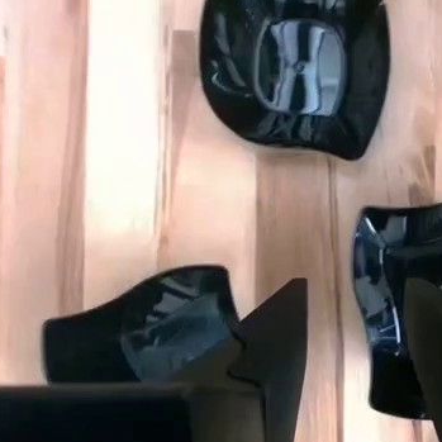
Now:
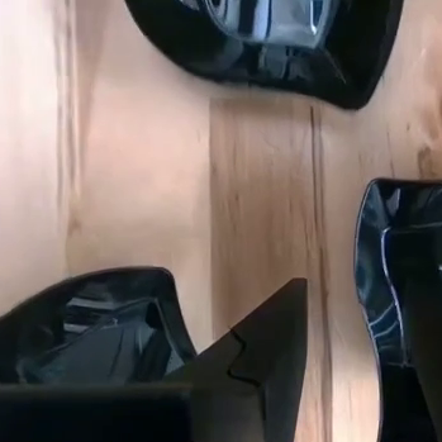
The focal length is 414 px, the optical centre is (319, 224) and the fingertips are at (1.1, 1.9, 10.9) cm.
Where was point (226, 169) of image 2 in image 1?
[267, 202]
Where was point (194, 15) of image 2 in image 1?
[246, 97]
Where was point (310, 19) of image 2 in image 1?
[328, 96]
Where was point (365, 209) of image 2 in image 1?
[360, 230]
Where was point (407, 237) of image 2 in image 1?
[398, 251]
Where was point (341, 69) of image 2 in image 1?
[344, 133]
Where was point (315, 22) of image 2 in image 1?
[331, 98]
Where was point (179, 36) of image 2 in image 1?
[236, 117]
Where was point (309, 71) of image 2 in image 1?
[324, 134]
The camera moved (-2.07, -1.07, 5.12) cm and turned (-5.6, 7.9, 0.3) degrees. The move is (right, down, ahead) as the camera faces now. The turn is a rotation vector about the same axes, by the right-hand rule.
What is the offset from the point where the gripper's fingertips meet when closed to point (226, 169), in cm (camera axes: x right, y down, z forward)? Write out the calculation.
Same point in image 1: (267, 202)
Lens distortion: small
Corrected for the turn = (267, 202) rotated by (5.6, -7.9, -0.3) degrees = (206, 160)
Disparity in x = 206 - 226 = -20 px
Pixels from centre = 206 - 319 = -113 px
Depth = (focal length * move right - pixels from centre * move ahead) / disparity = (414 * (-2.07) - (-113) * 5.12) / (-20) = (-856.98 - (-578.56)) / (-20) = -278.42 / (-20) = 13.9 cm
Right of the camera = (x - centre x) * depth / focal length = (226 - 319) * 13.9 / 414 = -3.1 cm
Down from the camera = (y - centre y) * depth / focal length = (169 - 224) * 13.9 / 414 = -1.8 cm
From the fingertips = (right, down, depth) - fingertips = (-3.1, -1.8, 13.9) - (1.1, 1.9, 10.9) = (-4.2, -3.7, 3.0) cm
Would the fingertips close on that exact spot? no
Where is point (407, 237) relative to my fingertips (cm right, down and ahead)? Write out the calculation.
Same point in image 1: (398, 251)
Lens distortion: small
Corrected for the turn = (398, 251) rotated by (5.6, -7.9, -0.3) degrees = (340, 210)
Disparity in x = 340 - 407 = -67 px
Pixels from centre = 340 - 319 = 21 px
Depth = (focal length * move right - pixels from centre * move ahead) / disparity = (414 * (-2.07) - 21 * 5.12) / (-67) = (-856.98 - 107.52) / (-67) = -964.5 / (-67) = 14.4 cm
Right of the camera = (x - centre x) * depth / focal length = (407 - 319) * 14.4 / 414 = 3.1 cm
Down from the camera = (y - centre y) * depth / focal length = (237 - 224) * 14.4 / 414 = 0.5 cm
From the fingertips = (right, down, depth) - fingertips = (3.1, 0.5, 14.4) - (1.1, 1.9, 10.9) = (2.0, -1.4, 3.5) cm
Would the fingertips close on that exact spot? no
